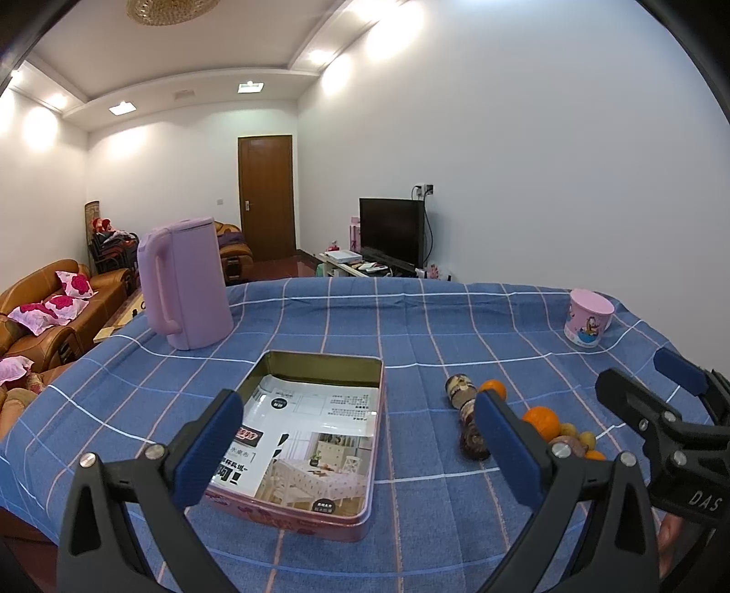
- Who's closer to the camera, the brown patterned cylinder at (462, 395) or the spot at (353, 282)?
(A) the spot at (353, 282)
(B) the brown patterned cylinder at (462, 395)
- B
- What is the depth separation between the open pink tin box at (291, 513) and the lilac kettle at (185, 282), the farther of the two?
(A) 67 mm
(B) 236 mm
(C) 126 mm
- B
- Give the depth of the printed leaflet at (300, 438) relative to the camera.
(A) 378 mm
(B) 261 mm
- B
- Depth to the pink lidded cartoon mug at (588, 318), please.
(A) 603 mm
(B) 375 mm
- B
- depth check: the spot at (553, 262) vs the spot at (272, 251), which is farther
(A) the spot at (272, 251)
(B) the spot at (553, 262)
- A
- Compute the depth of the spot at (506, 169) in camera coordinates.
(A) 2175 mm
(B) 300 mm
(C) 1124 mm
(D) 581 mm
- C
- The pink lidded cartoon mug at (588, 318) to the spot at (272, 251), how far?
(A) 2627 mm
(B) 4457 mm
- B
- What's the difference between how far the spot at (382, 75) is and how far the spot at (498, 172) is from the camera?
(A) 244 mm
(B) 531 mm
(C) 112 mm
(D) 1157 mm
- B
